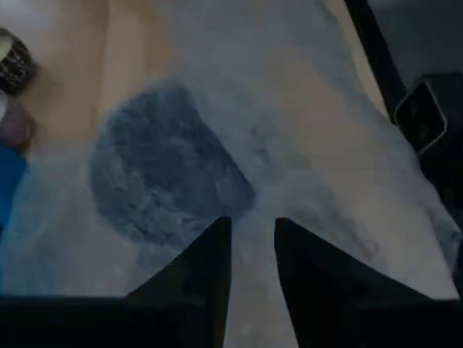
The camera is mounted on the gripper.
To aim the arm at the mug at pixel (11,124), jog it 18.9 centimetres to the left and 0.8 centimetres up.
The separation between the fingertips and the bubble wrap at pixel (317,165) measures 14.8 centimetres.
